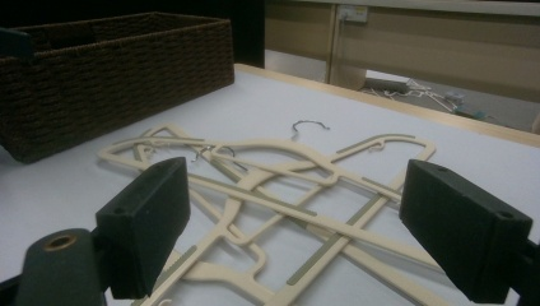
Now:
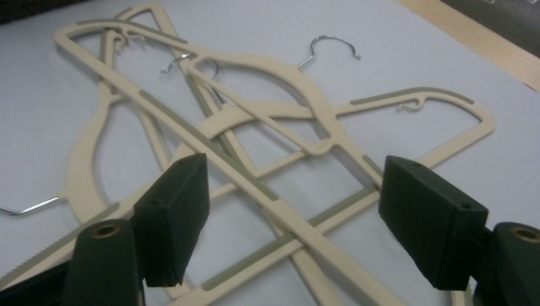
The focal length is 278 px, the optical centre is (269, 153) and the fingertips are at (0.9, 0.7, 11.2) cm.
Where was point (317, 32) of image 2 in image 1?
[294, 120]
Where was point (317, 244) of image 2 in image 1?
[360, 235]
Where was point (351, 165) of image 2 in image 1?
[355, 188]
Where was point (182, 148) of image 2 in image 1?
[229, 203]
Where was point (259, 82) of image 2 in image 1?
[266, 155]
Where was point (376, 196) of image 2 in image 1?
[384, 200]
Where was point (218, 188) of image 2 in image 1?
[267, 221]
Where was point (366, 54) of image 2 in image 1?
[332, 125]
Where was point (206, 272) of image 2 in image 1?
[281, 279]
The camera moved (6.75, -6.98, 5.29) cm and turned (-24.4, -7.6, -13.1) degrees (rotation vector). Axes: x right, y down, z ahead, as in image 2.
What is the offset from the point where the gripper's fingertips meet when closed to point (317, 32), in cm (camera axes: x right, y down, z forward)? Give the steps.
In image 1: (294, 120)
Lens distortion: small
Without the rotation = (294, 120) rotated by (24.4, 7.6, 13.1) degrees = (363, -4)
Parallax in x = 363 - 317 = 46 px
Pixels from centre = 363 - 269 = 94 px
Depth = (focal length * move right - pixels from centre * move ahead) / parallax = (278 * 6.75 - 94 * 5.29) / 46 = (1876.5 - 497.26) / 46 = 1379.24 / 46 = 30.0 cm
Right of the camera = (x - centre x) * depth / focal length = (317 - 269) * 30.0 / 278 = 5.2 cm
Down from the camera = (y - centre y) * depth / focal length = (32 - 153) * 30.0 / 278 = -13.1 cm
Offset = (right, down, depth) - fingertips = (5.2, -13.1, 30.0) - (0.9, 0.7, 11.2) = (4.3, -13.8, 18.8) cm
Is that point where the fingertips would close? no
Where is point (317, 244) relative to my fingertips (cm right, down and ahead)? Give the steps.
In image 1: (360, 235)
Lens distortion: small
Without the rotation = (360, 235) rotated by (24.4, 7.6, 13.1) degrees = (390, 139)
Parallax in y = 139 - 244 = -105 px
Pixels from centre = 139 - 153 = -14 px
Depth = (focal length * move down - pixels from centre * move ahead) / parallax = (278 * (-6.98) - (-14) * 5.29) / (-105) = (-1940.44 - (-74.06)) / (-105) = -1866.38 / (-105) = 17.8 cm
Right of the camera = (x - centre x) * depth / focal length = (317 - 269) * 17.8 / 278 = 3.1 cm
Down from the camera = (y - centre y) * depth / focal length = (244 - 153) * 17.8 / 278 = 5.8 cm
Offset = (right, down, depth) - fingertips = (3.1, 5.8, 17.8) - (0.9, 0.7, 11.2) = (2.2, 5.1, 6.6) cm
Is that point where the fingertips would close? no
